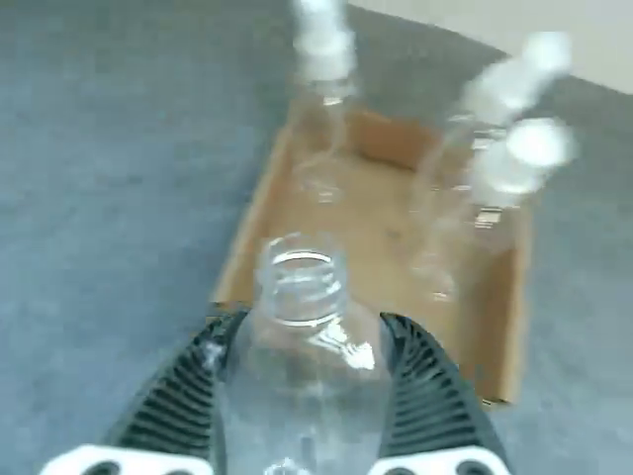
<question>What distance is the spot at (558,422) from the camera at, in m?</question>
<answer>The camera is 0.248 meters from the spot at (558,422).</answer>
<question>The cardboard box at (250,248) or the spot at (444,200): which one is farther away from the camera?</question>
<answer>The spot at (444,200) is the farther one.</answer>
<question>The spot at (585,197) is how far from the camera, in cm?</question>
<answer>It's roughly 31.8 centimeters from the lens.</answer>
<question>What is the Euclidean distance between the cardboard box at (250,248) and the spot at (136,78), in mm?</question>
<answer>I get 189 millimeters.</answer>
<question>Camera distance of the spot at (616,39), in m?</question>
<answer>About 0.338 meters.</answer>
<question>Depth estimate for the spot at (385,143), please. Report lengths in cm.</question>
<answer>30.8 centimeters or so.</answer>
